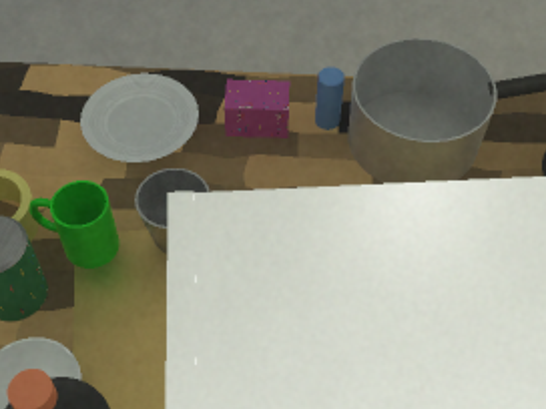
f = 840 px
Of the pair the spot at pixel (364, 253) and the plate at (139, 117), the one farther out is the plate at (139, 117).
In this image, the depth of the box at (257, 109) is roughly 1.042m.
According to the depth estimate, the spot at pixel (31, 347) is 0.882m from the camera.
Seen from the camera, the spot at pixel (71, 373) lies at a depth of 0.869m.
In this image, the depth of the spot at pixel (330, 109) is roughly 1.060m.
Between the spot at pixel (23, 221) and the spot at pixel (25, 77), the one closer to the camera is the spot at pixel (23, 221).
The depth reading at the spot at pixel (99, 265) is 0.964m.
